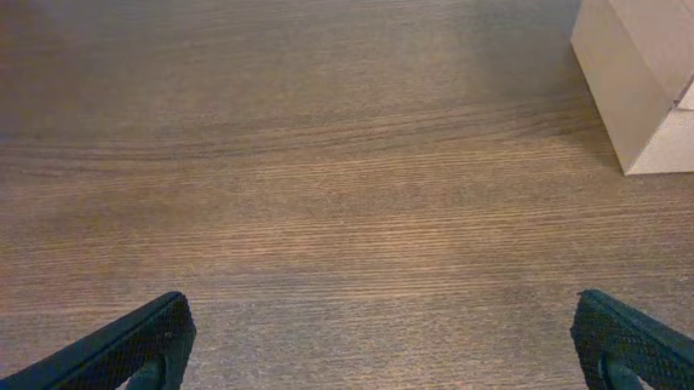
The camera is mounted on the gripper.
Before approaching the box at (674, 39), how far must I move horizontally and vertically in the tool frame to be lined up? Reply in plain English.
Move the gripper 13.5cm to the right and 4.8cm up.
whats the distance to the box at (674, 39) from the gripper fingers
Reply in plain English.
18.9cm away.
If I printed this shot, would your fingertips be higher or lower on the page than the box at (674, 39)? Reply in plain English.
In the shot, the fingertips appear lower than the box at (674, 39).
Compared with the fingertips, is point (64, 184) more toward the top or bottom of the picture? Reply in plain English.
Point (64, 184) is closer to the top edge than the fingertips.
